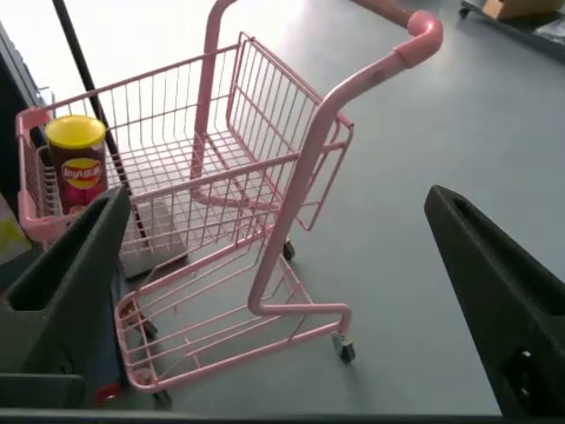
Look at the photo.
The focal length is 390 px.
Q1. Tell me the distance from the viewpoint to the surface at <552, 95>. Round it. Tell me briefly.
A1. Close to 225 centimetres.

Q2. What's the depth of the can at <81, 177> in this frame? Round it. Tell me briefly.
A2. Around 48 centimetres.

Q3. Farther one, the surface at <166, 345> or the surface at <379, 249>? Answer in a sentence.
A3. That would be the surface at <379, 249>.

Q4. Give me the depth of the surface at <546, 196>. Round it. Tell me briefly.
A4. Roughly 170 centimetres from the viewpoint.

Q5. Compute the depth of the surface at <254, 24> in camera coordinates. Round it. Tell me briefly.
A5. Close to 293 centimetres.

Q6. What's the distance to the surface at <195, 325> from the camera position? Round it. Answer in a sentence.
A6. It's roughly 112 centimetres from the lens.

